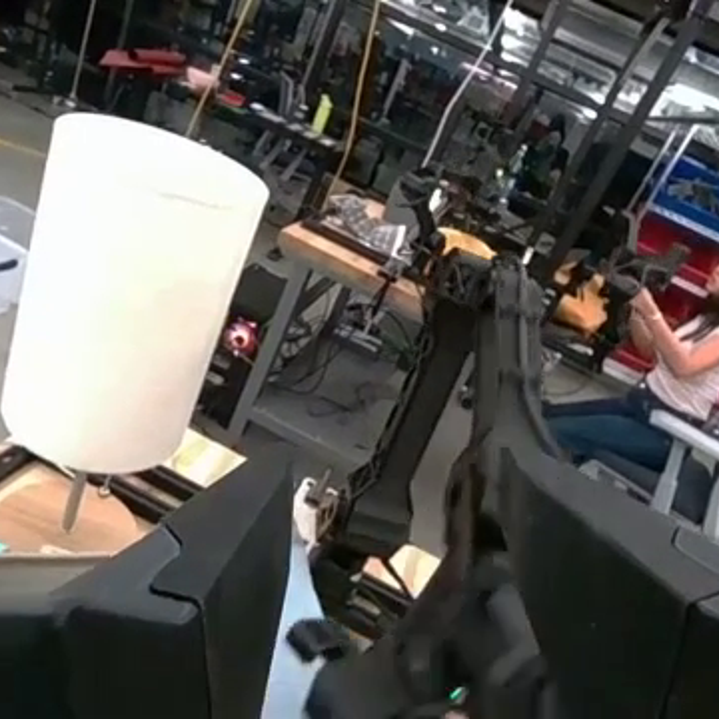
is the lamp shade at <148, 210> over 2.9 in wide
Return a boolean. True
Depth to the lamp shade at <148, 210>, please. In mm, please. About 436 mm.
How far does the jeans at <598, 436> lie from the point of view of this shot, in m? About 2.401 m.
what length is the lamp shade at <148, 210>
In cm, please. About 27.7 cm.
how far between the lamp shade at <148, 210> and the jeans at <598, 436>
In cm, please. About 227.8 cm.
